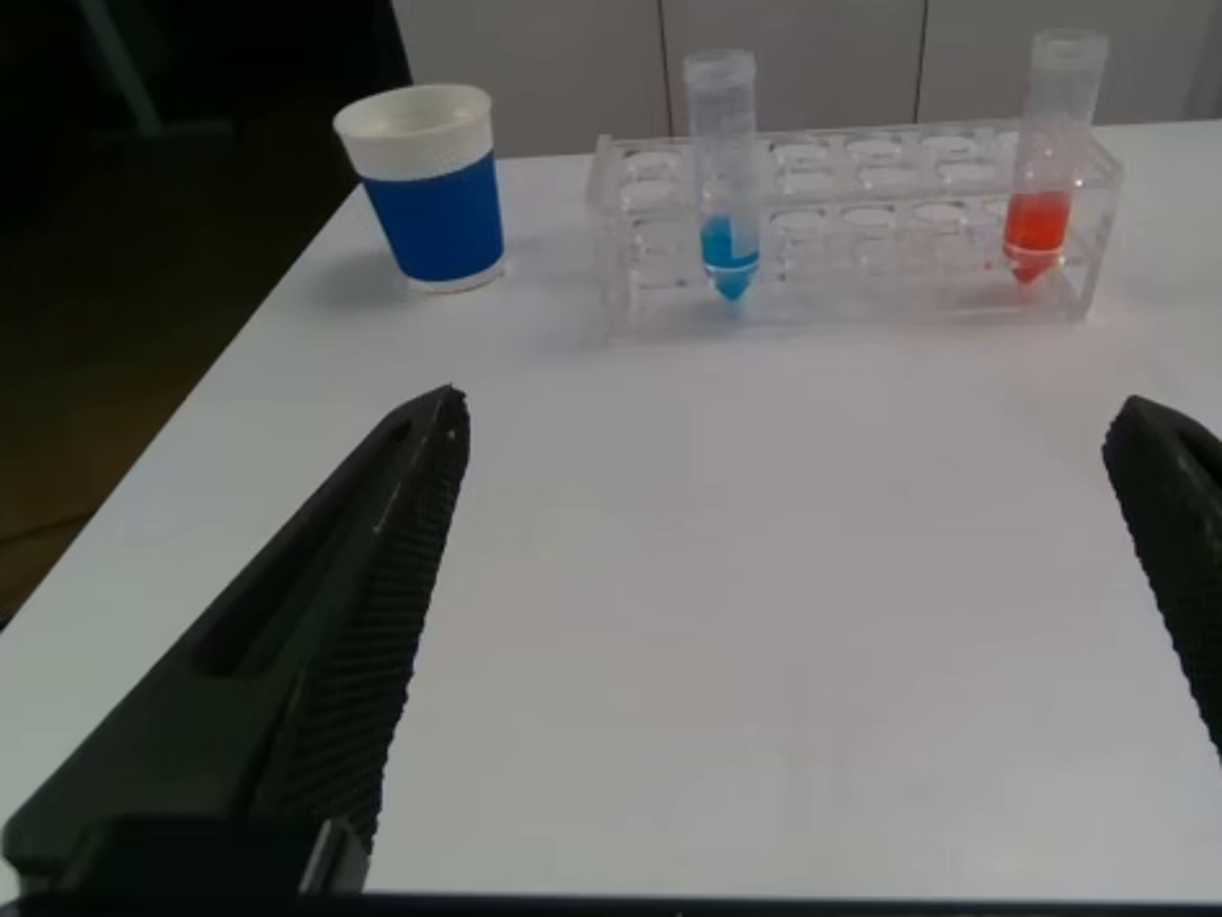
(1) The blue-sleeved paper cup seen at x=427, y=197 — depth (m)?
Solution: 0.420
(2) What size is the blue-sleeved paper cup seen at x=427, y=197 along its longest edge (m)?
Solution: 0.106
(3) is the blue-sleeved paper cup seen at x=427, y=197 thinner than 0.03 m across
Solution: Nope
